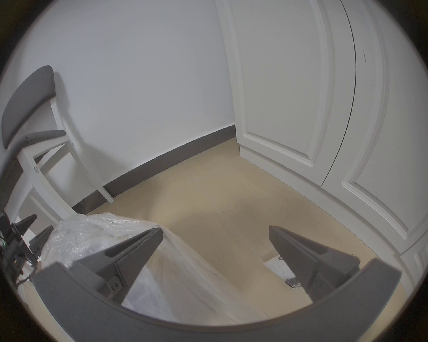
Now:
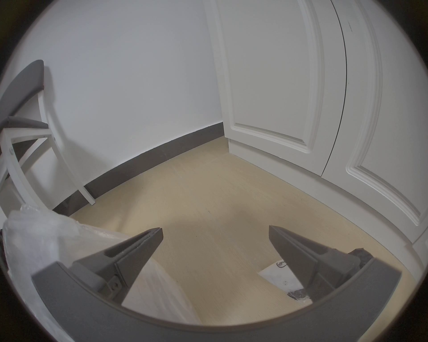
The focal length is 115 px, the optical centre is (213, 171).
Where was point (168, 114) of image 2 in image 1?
[183, 119]
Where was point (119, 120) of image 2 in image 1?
[136, 125]
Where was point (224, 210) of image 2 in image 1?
[236, 211]
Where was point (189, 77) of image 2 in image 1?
[202, 82]
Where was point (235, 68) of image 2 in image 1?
[249, 81]
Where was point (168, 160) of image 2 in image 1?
[183, 161]
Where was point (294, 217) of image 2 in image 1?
[295, 219]
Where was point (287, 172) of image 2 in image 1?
[291, 179]
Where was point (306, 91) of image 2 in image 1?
[314, 113]
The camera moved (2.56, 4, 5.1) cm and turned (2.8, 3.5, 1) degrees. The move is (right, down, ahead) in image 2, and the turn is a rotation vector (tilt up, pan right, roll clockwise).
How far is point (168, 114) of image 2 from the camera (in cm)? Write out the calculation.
Match in image 1: (183, 119)
Lens distortion: too large to triangulate
Depth ≈ 51.2 cm
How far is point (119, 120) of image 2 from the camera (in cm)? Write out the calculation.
Match in image 1: (136, 125)
Lens distortion: too large to triangulate
Depth ≈ 39.0 cm
